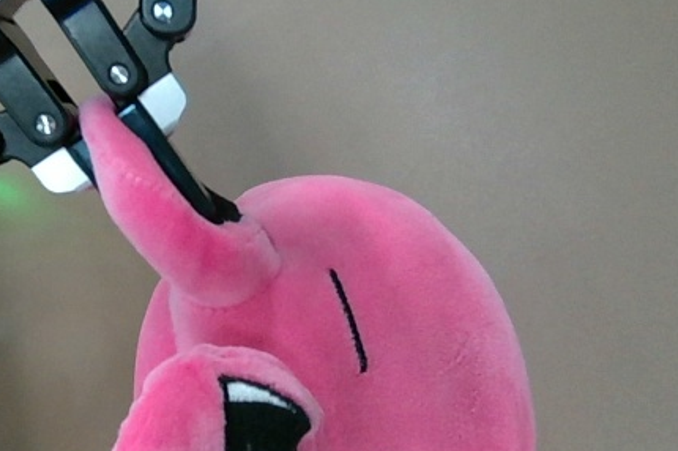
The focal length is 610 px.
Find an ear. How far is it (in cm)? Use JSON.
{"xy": [221, 265], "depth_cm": 16.9}
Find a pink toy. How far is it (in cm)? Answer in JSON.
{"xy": [328, 341], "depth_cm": 18.4}
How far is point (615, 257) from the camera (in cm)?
50.5
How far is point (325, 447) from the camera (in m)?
0.177
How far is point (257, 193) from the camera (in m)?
0.214
